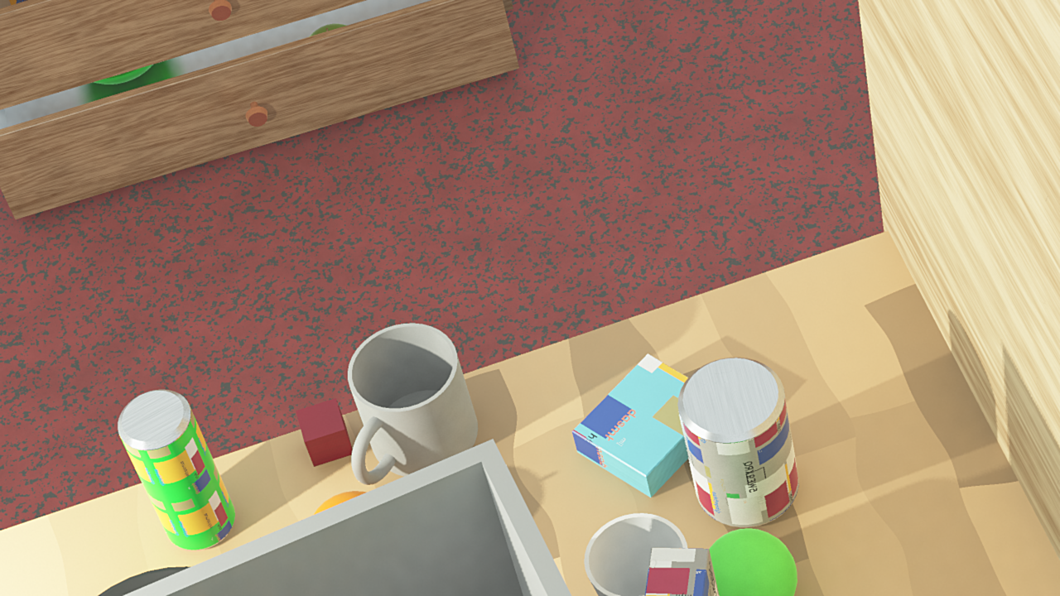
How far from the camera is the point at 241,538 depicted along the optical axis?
203.3cm

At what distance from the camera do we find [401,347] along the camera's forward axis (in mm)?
2046

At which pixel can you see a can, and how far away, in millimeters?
(176, 469), 1954 millimeters

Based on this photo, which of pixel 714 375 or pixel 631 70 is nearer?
pixel 714 375

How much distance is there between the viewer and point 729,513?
1948 mm

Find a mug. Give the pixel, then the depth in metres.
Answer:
(403, 382), 2.076 metres

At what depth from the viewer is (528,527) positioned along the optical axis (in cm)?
172.2

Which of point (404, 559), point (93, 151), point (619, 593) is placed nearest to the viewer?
point (404, 559)

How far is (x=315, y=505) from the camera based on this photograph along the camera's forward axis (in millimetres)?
2041

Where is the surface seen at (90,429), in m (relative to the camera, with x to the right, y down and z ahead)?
(-0.522, 0.156, 3.281)

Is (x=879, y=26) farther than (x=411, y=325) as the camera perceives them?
No

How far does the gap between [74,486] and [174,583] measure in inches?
59.87

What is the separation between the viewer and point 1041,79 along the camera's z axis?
5.033ft

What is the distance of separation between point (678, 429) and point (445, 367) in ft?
0.609

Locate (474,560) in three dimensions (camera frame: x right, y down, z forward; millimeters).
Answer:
(-37, 174, 1832)

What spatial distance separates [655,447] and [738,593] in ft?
0.530

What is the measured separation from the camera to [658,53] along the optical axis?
3517 millimetres

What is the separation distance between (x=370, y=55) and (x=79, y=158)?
0.386 meters

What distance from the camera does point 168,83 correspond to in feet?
11.158
